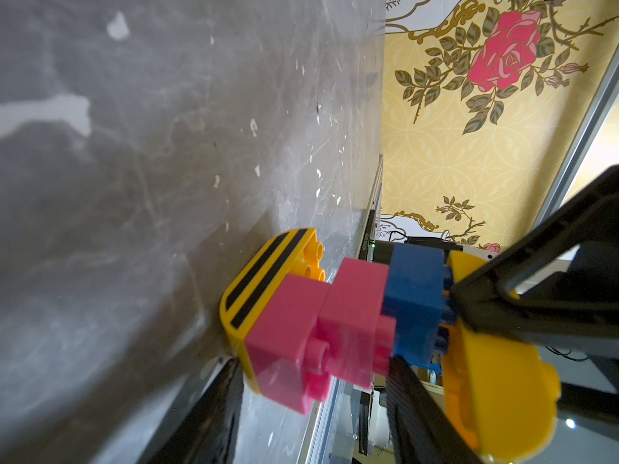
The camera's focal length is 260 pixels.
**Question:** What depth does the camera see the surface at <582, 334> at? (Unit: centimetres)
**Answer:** Somewhere near 8.4 cm.

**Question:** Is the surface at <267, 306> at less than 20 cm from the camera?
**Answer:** yes

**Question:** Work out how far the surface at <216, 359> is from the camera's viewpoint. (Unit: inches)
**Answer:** Depth: 3.9 in.

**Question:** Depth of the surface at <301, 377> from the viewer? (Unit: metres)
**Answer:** Looks like 0.081 m.

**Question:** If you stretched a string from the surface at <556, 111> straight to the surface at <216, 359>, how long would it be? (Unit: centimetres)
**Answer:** Roughly 74.8 cm in a straight line.

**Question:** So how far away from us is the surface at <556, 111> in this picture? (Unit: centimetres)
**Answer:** Roughly 53.2 cm.

